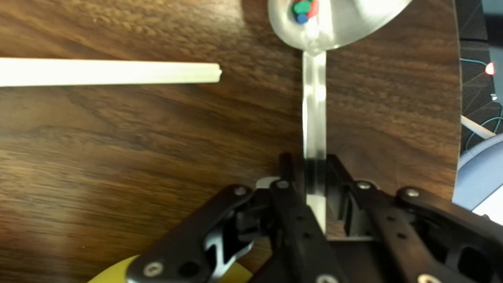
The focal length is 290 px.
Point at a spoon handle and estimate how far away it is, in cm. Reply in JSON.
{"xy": [313, 58], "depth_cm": 14.3}
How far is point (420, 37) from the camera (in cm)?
16.3
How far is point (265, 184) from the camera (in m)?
0.16
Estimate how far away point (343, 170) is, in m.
0.15
